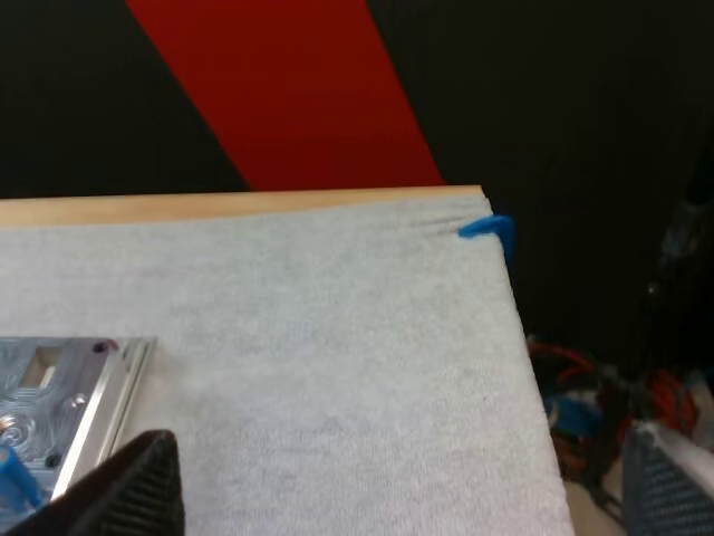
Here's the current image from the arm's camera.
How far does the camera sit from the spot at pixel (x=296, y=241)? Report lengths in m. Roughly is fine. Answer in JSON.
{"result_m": 0.66}
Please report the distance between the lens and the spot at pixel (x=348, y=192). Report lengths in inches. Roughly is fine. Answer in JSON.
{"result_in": 28}
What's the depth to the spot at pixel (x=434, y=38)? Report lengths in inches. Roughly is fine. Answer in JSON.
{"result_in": 36}
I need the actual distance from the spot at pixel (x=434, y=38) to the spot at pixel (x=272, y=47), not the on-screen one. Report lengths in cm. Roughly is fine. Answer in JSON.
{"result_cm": 22}
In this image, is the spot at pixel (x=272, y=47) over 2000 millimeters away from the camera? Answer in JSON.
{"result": false}
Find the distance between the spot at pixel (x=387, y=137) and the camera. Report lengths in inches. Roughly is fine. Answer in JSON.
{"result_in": 40}
